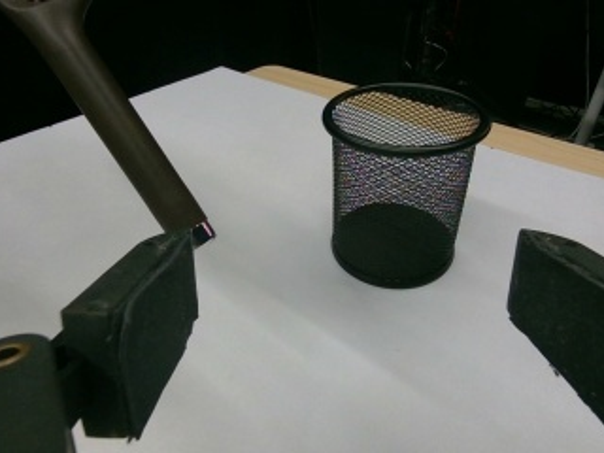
**Please tell me the depth of the comb handle at (119, 121) as seen from the camera.
[A] 21.2 inches
[B] 6.5 inches
[C] 11.8 inches**
B

**How far does the cup at (406, 178) lie from the point of view of this shot?
[A] 3.9 inches
[B] 1.9 inches
[C] 16.5 inches
[D] 8.1 inches**
D

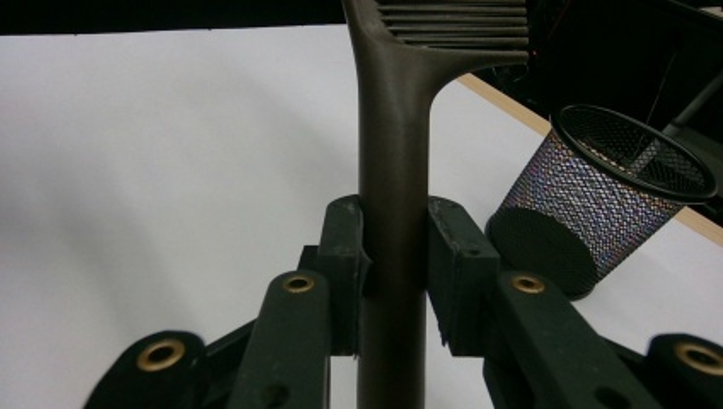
**Please tell me the depth of the handle at (393, 171) as seen from the camera.
[A] 1.9 inches
[B] 3.2 inches
[C] 5.4 inches**
B

**How far does the spot at pixel (277, 253) lie from the point of view of this shot?
[A] 8.7 inches
[B] 13.3 inches
[C] 5.7 inches**
A

